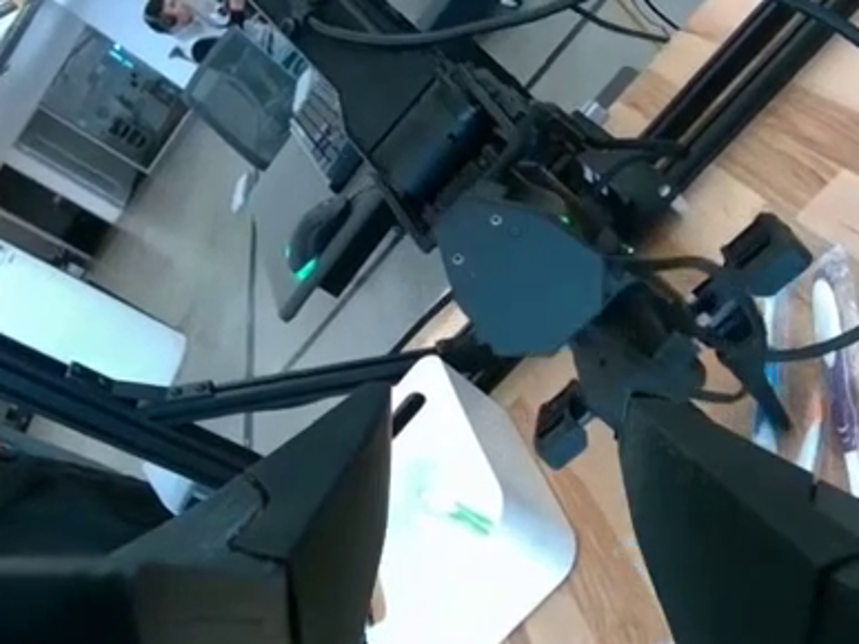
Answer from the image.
Query: Fingertips to the white toothbrush at x=826, y=303, what's the distance? (in cm)
Result: 38.4
